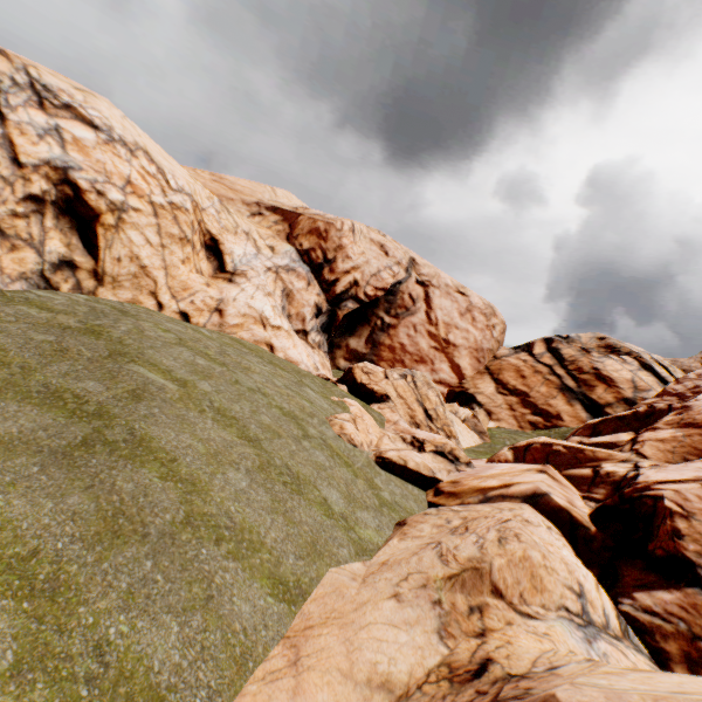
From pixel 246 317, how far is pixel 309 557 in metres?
20.0

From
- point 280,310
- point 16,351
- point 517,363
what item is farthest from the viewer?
point 517,363

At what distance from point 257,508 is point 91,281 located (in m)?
16.1

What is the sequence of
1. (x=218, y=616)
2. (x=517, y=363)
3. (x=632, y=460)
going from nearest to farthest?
(x=218, y=616) → (x=632, y=460) → (x=517, y=363)

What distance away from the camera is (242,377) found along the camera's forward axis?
1537cm

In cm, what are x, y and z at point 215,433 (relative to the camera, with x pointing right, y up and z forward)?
(-393, -242, 1094)

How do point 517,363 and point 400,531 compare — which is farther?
point 517,363

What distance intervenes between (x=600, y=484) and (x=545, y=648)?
10950 mm

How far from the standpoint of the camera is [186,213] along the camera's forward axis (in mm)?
23138

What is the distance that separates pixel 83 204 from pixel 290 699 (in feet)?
69.9

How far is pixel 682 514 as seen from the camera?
31.7ft

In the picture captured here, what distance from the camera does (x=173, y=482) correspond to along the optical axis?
845 centimetres

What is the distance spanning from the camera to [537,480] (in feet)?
45.4

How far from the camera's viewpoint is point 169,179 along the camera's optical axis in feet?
75.0

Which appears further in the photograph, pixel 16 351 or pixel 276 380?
pixel 276 380

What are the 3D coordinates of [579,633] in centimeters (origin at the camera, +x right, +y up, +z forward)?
(425, -525, 682)

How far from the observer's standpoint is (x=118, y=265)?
64.9ft

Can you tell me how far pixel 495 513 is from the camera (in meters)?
11.4

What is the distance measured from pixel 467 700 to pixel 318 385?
58.1 ft

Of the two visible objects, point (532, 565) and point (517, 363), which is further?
point (517, 363)

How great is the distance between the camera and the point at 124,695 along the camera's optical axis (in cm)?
509

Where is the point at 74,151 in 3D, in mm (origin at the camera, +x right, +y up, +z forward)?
(-13082, 9424, 18019)

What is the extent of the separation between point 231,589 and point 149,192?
848 inches
